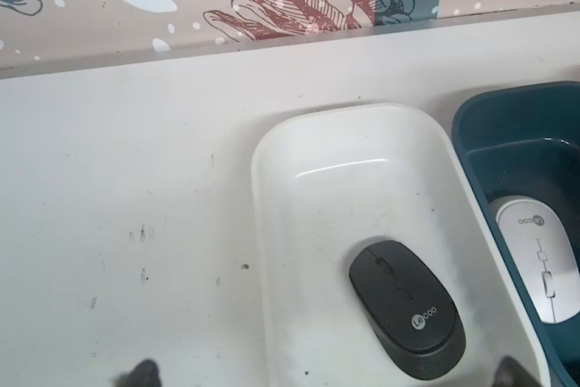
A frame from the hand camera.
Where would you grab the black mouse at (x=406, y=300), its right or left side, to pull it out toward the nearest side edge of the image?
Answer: right
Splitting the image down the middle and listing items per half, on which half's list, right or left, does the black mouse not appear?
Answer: left
